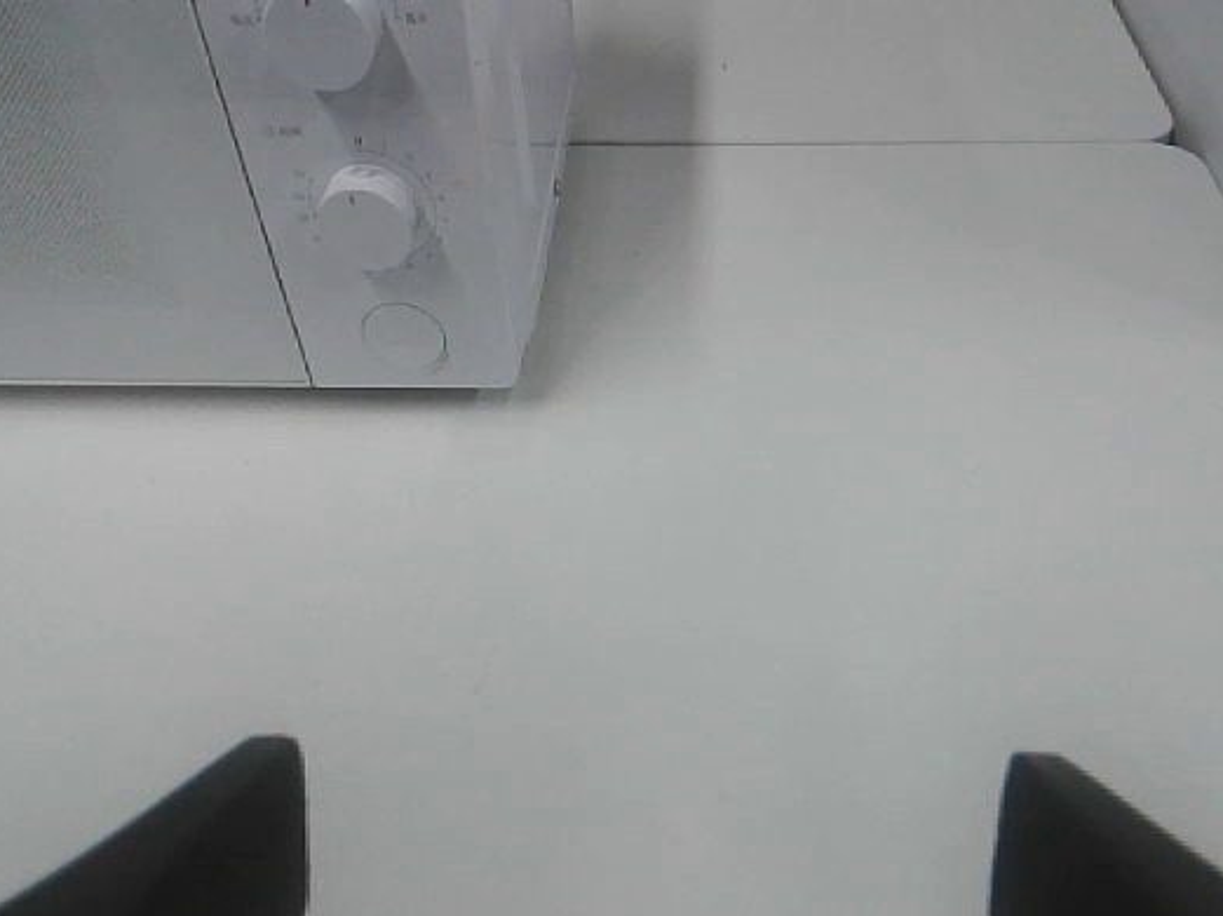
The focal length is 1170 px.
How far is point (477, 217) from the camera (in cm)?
45.8
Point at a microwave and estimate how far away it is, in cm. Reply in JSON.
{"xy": [242, 193], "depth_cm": 45.2}
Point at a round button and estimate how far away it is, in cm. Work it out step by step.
Position in the image: (320, 41)
Edge pixels: (268, 45), (376, 45)
Size in the image = 376 - 268 = 108 px
Physical size ≈ 3.6 cm
Depth = focal length · physical size / size in the image = 1170 · 3.6 / 108 = 39.0 cm
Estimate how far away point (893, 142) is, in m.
0.67
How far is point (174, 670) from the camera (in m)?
0.43
